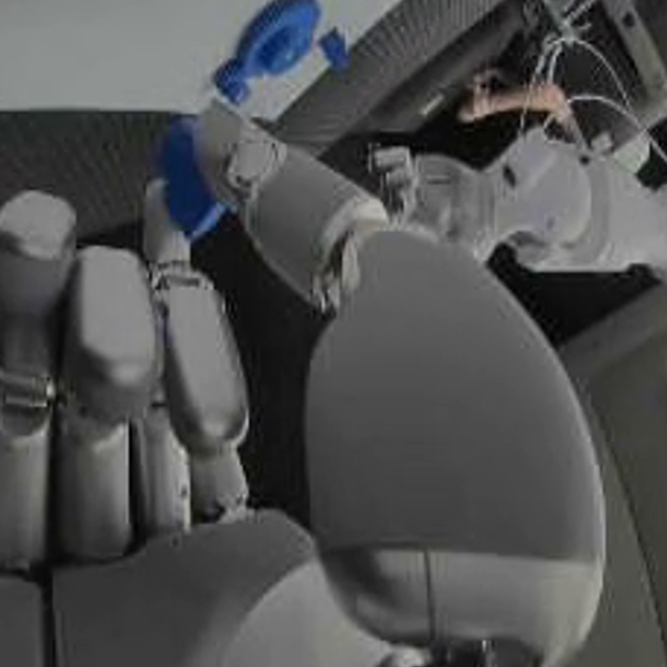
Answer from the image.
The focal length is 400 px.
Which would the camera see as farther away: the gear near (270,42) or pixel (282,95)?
pixel (282,95)

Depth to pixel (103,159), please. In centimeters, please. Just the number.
22.4

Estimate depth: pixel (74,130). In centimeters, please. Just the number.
17.3

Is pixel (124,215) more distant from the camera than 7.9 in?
Yep.

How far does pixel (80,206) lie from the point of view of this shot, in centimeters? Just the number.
25.2

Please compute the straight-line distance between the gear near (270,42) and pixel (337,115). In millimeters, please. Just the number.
405

